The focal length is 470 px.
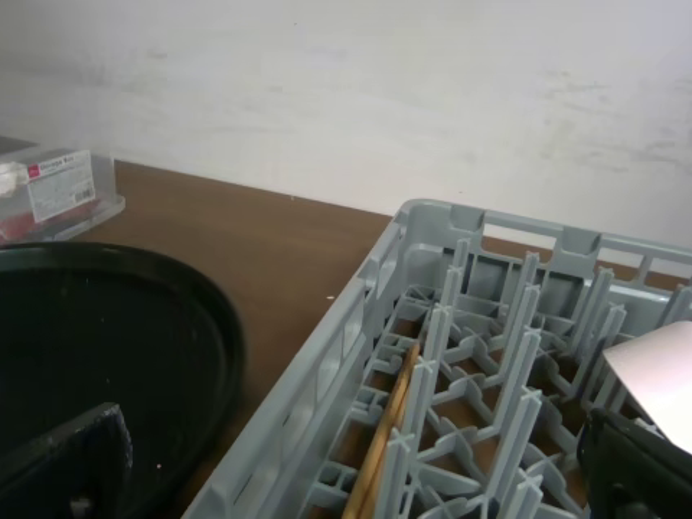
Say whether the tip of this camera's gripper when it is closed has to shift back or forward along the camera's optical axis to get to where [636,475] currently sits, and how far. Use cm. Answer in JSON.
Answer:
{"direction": "back", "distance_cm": 1.9}

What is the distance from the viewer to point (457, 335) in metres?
0.393

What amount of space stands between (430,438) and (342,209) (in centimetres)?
40.5

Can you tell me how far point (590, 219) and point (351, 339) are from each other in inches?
16.36

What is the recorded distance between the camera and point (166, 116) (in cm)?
70.7

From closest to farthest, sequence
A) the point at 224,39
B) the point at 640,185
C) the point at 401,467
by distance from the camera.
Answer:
1. the point at 401,467
2. the point at 640,185
3. the point at 224,39

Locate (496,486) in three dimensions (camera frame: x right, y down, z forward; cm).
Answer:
(8.3, 12.6, 25.7)

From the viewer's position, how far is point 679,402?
0.724 feet

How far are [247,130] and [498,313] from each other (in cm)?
44.0

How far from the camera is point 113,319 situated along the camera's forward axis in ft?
1.307

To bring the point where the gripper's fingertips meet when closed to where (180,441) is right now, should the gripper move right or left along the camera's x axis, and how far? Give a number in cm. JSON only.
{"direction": "left", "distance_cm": 10.4}

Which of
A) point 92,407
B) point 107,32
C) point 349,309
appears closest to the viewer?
point 349,309

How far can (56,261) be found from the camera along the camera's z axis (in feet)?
1.494

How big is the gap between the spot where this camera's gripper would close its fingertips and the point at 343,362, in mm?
192

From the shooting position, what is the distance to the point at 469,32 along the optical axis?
0.525 metres

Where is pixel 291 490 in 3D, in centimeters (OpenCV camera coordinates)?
(-2.6, 11.3, 22.8)

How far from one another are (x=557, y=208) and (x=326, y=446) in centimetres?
44.1

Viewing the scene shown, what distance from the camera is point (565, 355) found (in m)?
0.383

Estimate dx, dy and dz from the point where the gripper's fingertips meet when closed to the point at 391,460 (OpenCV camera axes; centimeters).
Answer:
(1.9, 5.0, 10.0)

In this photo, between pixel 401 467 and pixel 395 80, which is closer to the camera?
pixel 401 467

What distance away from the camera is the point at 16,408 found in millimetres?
309

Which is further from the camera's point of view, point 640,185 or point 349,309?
point 640,185

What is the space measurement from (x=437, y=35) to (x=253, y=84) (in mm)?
254

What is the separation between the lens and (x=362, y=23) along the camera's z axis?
0.559 metres

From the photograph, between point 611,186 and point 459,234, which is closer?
point 459,234

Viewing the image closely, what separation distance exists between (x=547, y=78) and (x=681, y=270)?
0.279 meters

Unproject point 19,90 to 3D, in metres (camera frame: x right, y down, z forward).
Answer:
(-0.552, -0.286, 0.784)
